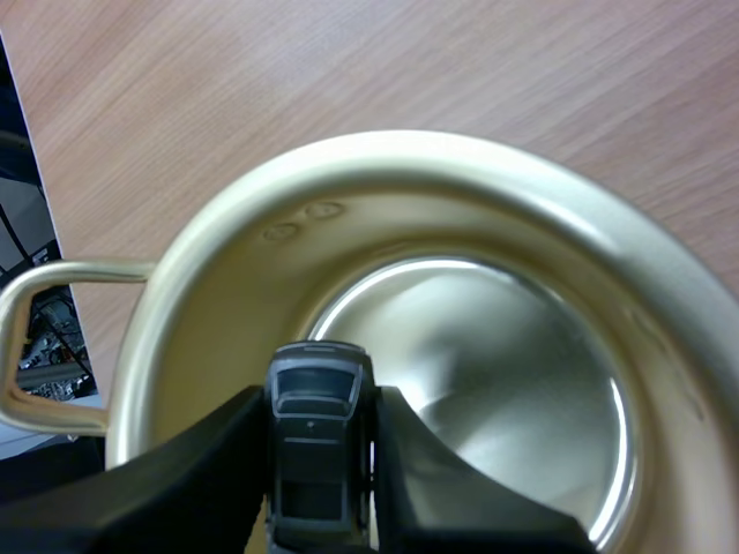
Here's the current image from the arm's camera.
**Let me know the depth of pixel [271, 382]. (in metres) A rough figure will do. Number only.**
0.11

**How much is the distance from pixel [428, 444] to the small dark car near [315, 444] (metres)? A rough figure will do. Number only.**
0.03

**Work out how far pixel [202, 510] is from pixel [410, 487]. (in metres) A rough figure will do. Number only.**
0.04

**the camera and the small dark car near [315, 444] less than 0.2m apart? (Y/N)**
Y

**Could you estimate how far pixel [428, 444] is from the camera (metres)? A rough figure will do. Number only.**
0.08

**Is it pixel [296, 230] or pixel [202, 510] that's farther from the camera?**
pixel [296, 230]

